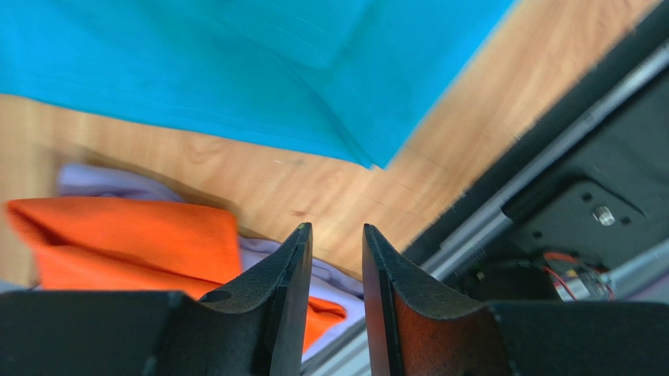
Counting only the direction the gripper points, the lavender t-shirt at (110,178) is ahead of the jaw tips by 6.2 centimeters.
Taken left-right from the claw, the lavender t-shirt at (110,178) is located 14.6 centimeters to the left.
